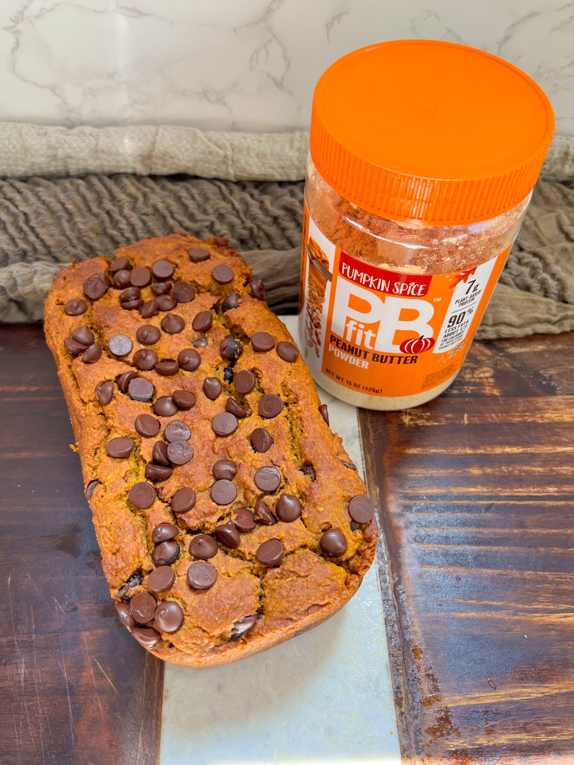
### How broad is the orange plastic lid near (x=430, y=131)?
10.0cm.

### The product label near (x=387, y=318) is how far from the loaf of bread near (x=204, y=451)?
10.3cm.

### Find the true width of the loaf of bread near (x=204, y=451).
11.2cm.

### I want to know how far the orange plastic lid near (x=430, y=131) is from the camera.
40.6cm.

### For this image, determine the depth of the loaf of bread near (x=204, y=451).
43.6cm.

